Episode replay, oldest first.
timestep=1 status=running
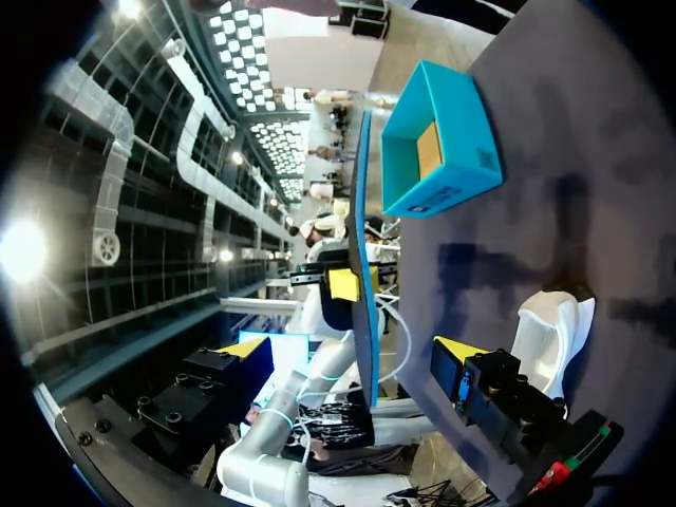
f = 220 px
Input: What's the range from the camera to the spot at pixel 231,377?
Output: 0.07 m
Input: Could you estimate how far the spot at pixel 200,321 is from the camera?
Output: 4.70 m
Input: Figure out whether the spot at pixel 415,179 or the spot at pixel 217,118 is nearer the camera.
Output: The spot at pixel 415,179
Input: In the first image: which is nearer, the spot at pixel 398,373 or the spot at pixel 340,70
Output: The spot at pixel 398,373
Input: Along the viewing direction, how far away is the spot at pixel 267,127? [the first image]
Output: 5.99 m
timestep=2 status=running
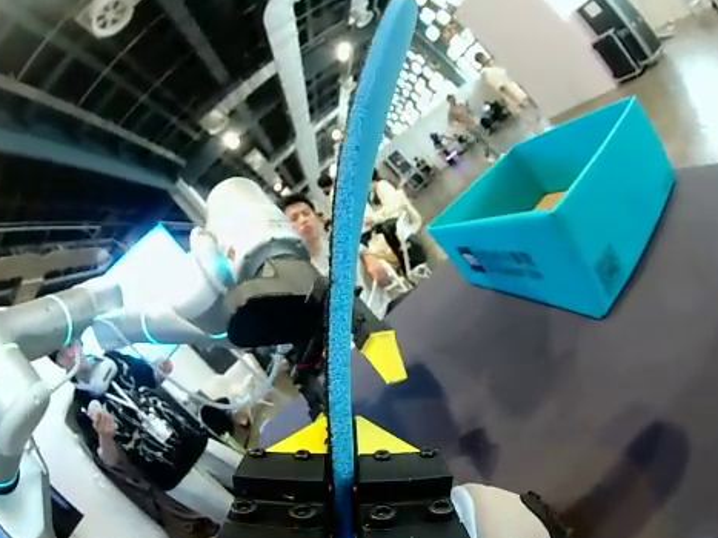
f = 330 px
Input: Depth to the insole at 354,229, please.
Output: 0.08 m
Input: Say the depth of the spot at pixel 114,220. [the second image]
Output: 4.97 m
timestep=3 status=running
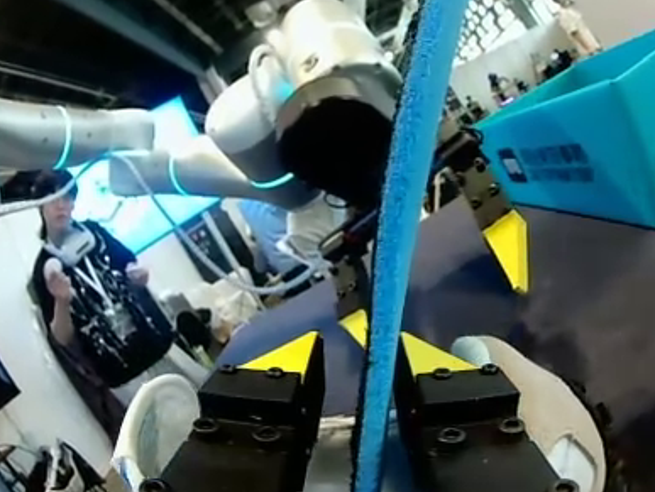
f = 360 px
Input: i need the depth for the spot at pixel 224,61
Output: 6.09 m
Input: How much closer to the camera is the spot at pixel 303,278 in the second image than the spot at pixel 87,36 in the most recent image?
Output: 3.24 m
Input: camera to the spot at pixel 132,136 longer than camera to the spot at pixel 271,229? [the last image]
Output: No
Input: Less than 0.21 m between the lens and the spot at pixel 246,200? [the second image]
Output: No
